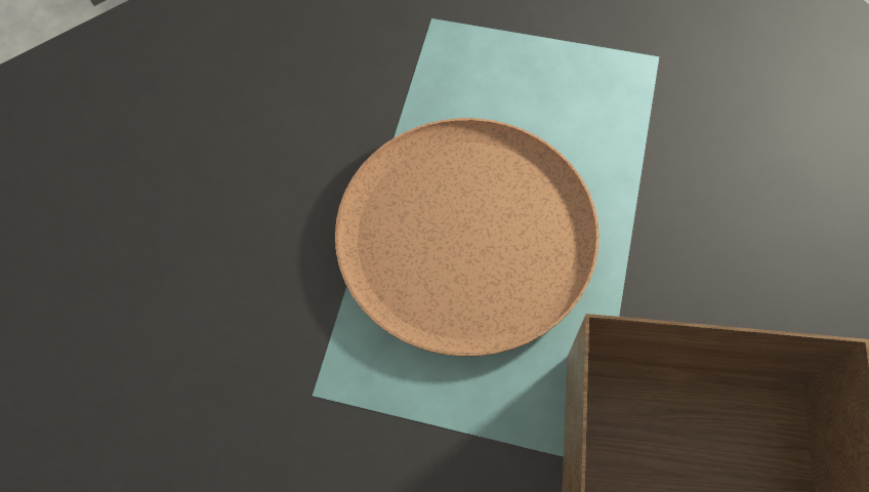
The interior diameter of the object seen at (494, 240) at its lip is 9.8 inches.
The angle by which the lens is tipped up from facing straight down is 25°.
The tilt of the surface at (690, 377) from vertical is 90°.
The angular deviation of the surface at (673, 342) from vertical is 0°.
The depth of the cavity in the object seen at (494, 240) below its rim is 0.6 inches.
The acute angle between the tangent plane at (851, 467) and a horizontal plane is 90°.
